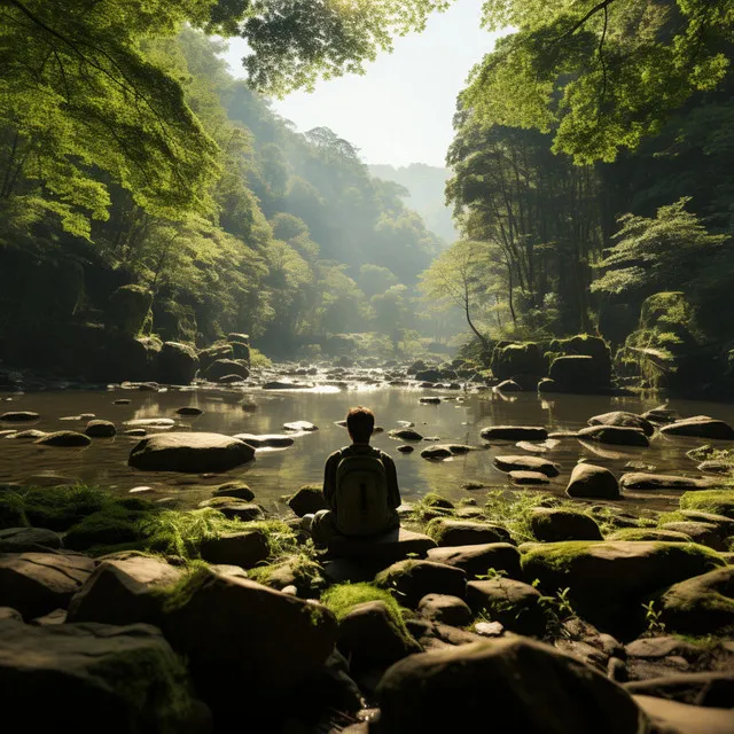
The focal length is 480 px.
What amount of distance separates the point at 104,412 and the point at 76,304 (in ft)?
43.0

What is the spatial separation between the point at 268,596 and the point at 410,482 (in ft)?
20.9

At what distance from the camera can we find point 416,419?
16688 mm

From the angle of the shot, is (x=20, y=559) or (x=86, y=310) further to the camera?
(x=86, y=310)

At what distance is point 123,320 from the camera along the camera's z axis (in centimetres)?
2667

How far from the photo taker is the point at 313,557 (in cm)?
410

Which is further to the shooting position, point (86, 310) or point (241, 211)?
point (241, 211)

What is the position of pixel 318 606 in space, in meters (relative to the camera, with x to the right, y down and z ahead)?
(-0.24, 1.16, 2.34)

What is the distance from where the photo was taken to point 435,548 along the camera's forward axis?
4.12 meters

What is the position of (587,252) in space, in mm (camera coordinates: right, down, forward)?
(17982, -9295, 39156)

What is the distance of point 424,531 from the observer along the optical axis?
5086 millimetres

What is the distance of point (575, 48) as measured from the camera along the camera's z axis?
9578mm

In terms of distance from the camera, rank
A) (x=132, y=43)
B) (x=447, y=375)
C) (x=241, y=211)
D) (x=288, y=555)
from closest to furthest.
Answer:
(x=288, y=555), (x=132, y=43), (x=447, y=375), (x=241, y=211)

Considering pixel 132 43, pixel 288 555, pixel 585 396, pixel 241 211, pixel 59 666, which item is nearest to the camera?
pixel 59 666

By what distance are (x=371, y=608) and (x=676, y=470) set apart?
8.42 m

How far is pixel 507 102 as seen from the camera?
35.0 ft

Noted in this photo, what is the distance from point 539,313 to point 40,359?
1322 inches

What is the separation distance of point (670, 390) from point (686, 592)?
25.4m

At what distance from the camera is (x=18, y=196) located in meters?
18.8

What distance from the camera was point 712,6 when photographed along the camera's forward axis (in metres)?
8.23

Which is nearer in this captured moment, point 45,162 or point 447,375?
point 45,162

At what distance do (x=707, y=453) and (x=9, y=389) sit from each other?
24.5m

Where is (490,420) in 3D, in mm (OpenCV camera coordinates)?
(4215, 1823, 16438)
